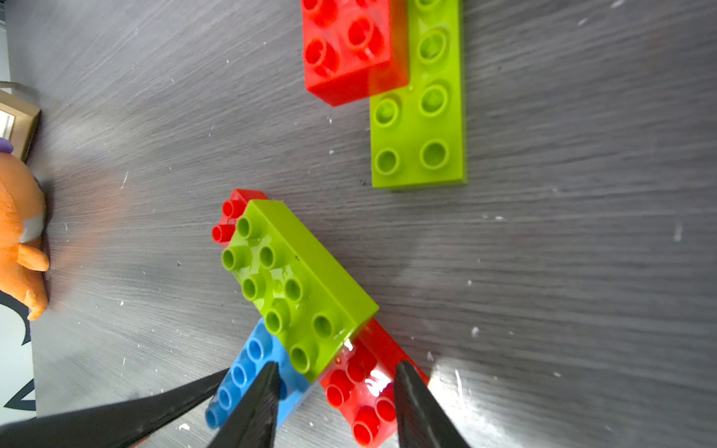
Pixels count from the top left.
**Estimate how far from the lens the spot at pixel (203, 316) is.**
About 18.9 centimeters.

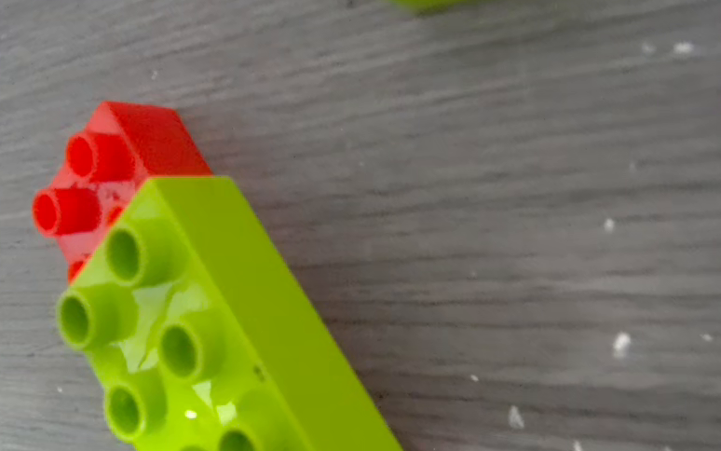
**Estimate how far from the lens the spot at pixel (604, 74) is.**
About 9.7 centimeters.

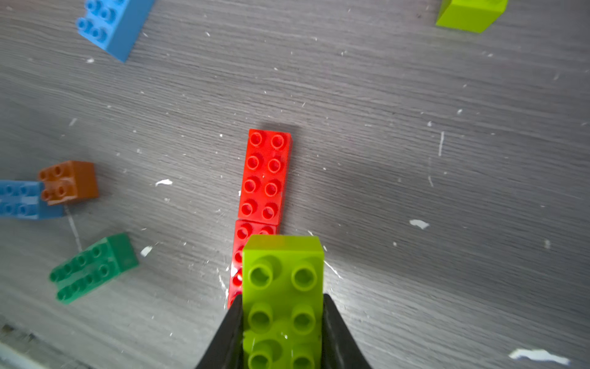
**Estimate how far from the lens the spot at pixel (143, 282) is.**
About 18.9 centimeters.

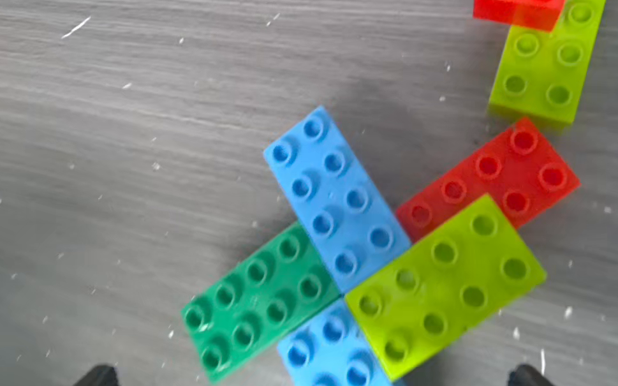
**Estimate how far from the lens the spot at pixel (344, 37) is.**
About 21.4 centimeters.

